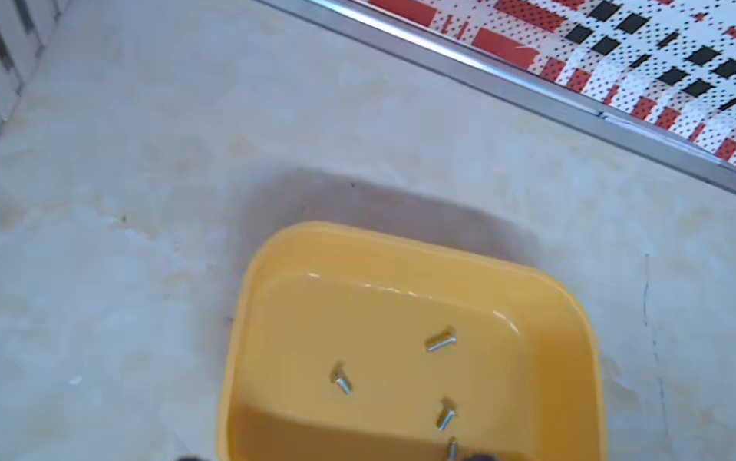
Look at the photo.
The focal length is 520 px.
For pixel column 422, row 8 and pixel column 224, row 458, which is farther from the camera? Pixel column 422, row 8.
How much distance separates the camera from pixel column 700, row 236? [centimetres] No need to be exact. 53 centimeters.
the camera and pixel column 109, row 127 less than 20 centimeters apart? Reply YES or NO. NO.
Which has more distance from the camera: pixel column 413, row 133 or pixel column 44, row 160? Pixel column 413, row 133.
